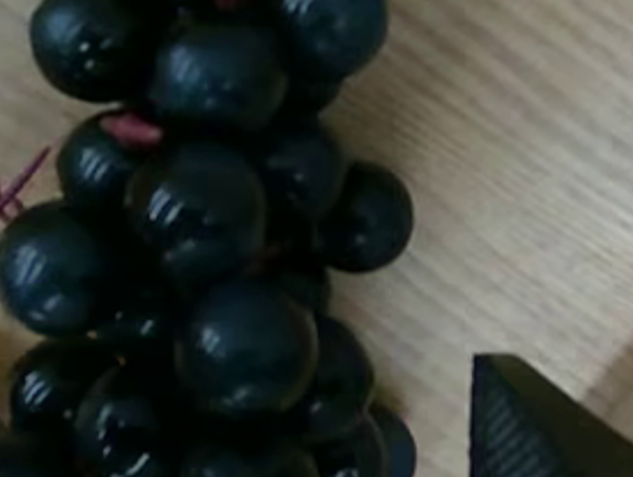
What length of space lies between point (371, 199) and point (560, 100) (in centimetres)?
4.3

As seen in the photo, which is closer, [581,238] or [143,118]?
[143,118]

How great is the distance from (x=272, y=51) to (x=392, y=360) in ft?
0.265

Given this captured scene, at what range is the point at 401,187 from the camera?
0.536 feet

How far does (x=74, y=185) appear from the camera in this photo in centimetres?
14.0

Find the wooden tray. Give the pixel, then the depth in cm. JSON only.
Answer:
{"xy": [618, 162], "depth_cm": 17.1}

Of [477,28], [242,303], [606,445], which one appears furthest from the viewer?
[477,28]

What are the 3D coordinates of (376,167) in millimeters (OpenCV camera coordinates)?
(11, -13, 162)

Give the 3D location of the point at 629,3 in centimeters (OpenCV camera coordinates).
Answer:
(5.8, -4.4, 16.1)

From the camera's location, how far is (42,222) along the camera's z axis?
0.132 meters

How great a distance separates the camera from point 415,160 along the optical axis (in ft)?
0.571

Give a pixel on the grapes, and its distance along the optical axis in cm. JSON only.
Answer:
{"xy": [215, 162], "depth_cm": 12.7}

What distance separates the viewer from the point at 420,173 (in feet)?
0.574

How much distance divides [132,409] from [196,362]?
0.066 ft

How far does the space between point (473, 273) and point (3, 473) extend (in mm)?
93

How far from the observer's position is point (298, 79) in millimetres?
139

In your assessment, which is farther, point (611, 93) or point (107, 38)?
point (611, 93)

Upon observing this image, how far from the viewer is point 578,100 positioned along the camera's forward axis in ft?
0.552

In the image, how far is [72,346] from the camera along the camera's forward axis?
0.155 metres
